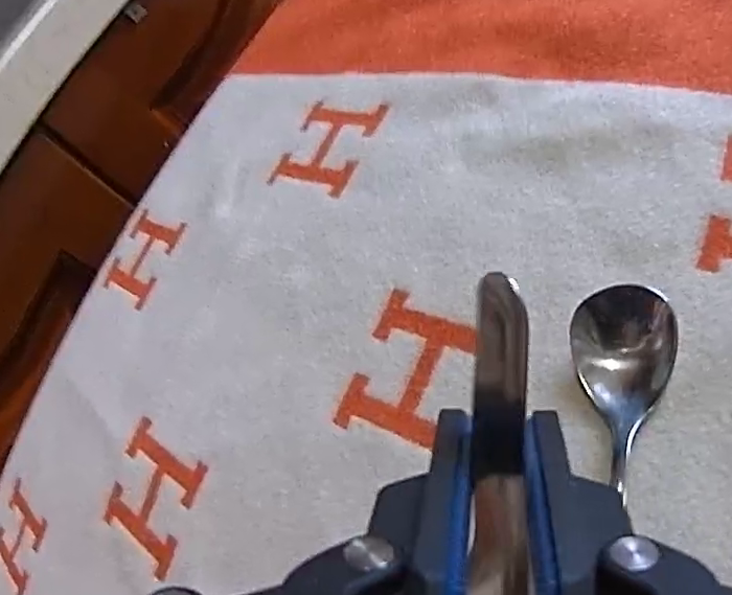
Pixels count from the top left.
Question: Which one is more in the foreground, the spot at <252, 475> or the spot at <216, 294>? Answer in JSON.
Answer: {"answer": "spot at <252, 475>"}

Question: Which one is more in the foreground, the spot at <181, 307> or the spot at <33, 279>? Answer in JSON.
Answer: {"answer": "spot at <181, 307>"}

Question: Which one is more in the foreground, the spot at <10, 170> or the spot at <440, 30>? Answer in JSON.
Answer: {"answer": "spot at <440, 30>"}

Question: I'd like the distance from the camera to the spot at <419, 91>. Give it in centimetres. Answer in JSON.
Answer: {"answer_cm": 23.1}

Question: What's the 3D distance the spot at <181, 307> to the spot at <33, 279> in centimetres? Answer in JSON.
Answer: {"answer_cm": 18.3}

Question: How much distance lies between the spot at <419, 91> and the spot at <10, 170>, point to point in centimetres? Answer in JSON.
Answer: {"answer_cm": 25.8}

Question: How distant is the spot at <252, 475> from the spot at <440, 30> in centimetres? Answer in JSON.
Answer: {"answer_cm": 18.3}

